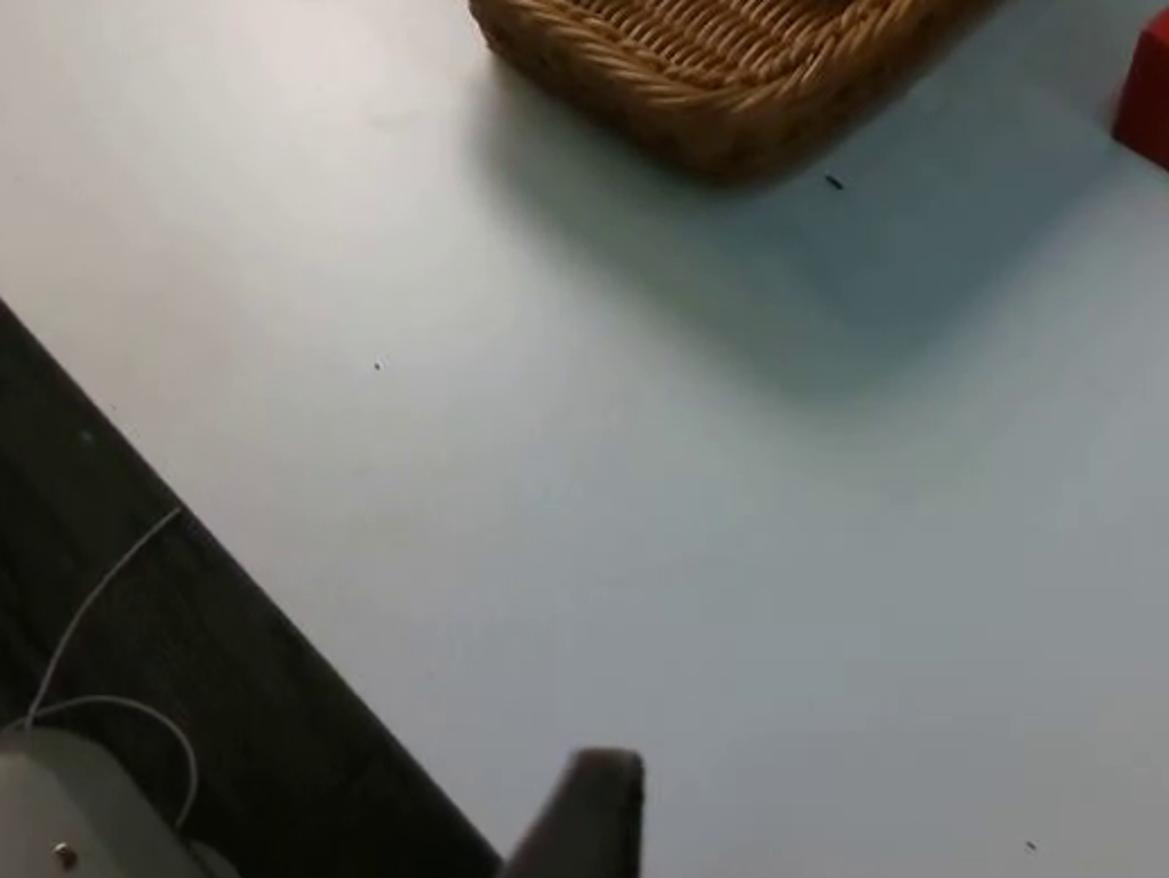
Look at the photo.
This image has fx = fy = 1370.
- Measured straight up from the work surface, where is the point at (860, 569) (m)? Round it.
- 0.00 m
